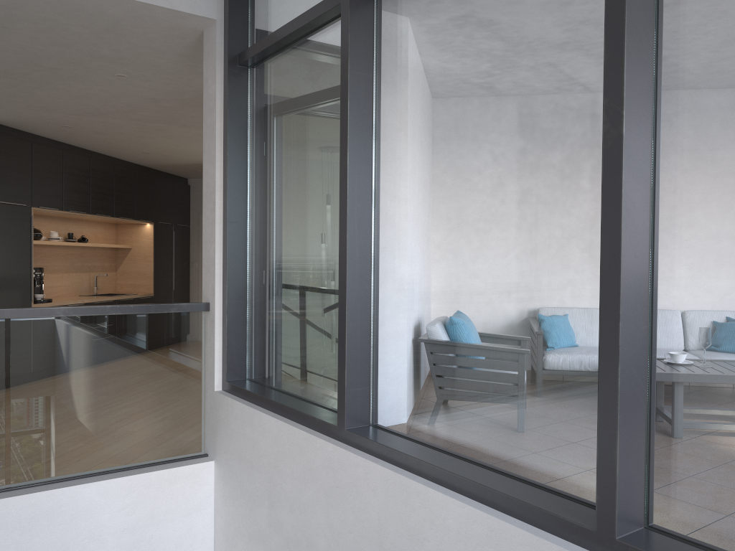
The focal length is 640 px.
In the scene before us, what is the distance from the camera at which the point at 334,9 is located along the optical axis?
2.79 m

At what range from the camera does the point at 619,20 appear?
1.57 metres

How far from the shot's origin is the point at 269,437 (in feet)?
10.0

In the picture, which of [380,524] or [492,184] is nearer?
[492,184]

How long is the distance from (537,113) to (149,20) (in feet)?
8.51

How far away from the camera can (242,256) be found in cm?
364

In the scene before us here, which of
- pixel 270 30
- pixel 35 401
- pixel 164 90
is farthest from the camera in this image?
pixel 164 90

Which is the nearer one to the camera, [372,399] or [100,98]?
[372,399]

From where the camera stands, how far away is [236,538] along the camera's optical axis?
3.39 meters

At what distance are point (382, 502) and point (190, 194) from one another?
9067 mm

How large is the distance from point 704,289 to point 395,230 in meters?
1.23

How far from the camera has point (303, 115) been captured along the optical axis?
3.12 meters

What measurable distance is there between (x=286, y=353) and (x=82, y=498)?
4.14 feet

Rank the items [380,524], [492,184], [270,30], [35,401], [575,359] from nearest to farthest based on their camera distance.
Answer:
[575,359] → [492,184] → [380,524] → [35,401] → [270,30]

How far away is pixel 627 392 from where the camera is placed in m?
1.60

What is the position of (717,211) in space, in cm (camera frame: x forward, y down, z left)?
(151, -15, -83)

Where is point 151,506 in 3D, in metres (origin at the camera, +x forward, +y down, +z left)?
(3.43, 1.25, 1.17)

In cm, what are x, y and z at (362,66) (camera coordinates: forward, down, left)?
(260, -86, 2)

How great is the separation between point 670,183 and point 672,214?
8cm

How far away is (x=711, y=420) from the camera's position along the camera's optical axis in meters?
1.52

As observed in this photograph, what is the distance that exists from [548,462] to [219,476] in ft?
7.28

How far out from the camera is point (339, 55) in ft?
9.35

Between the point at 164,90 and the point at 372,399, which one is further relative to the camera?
the point at 164,90
